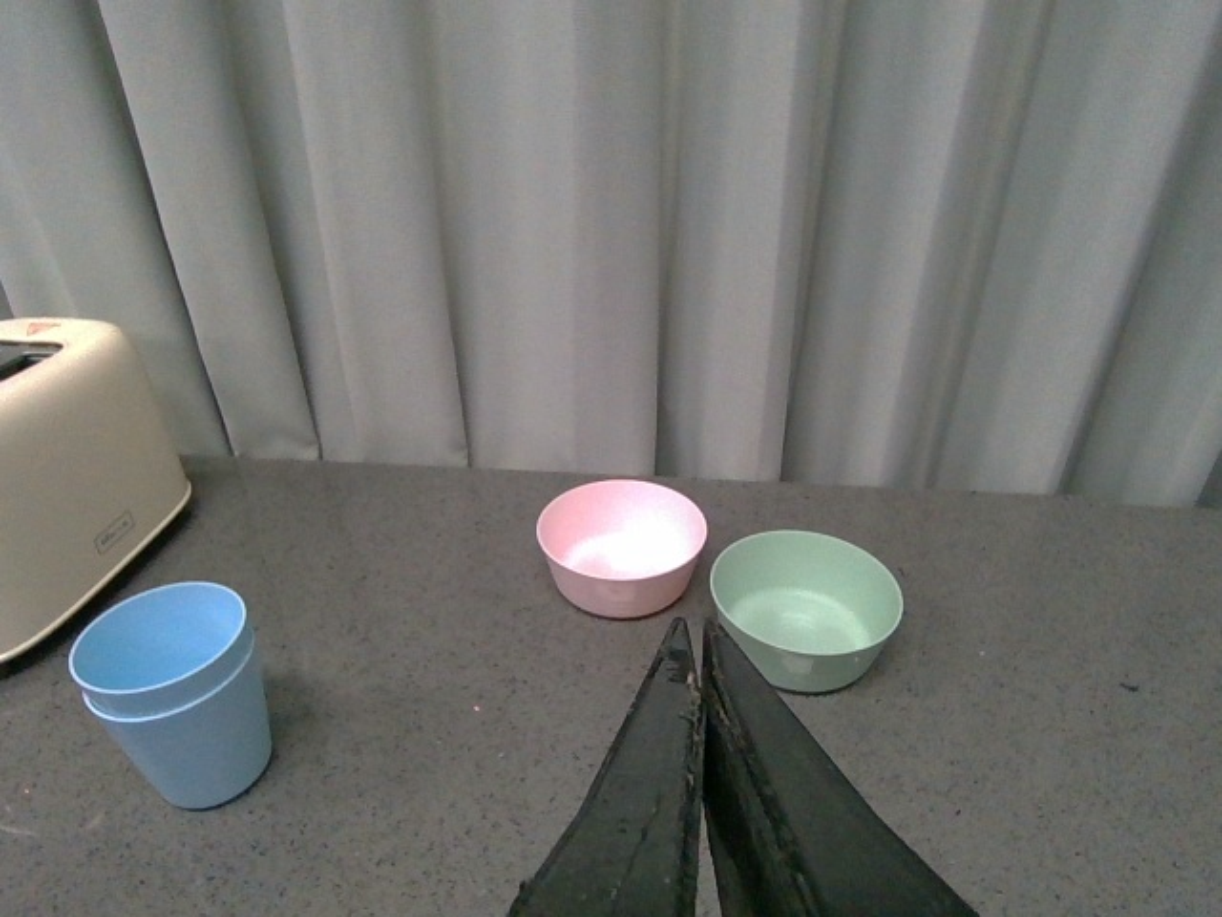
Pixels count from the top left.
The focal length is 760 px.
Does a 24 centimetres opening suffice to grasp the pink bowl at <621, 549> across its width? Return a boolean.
true
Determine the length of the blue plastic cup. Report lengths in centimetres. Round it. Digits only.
11
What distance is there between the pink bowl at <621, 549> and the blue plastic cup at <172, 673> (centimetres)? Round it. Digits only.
31
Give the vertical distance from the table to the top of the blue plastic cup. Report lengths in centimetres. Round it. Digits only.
10
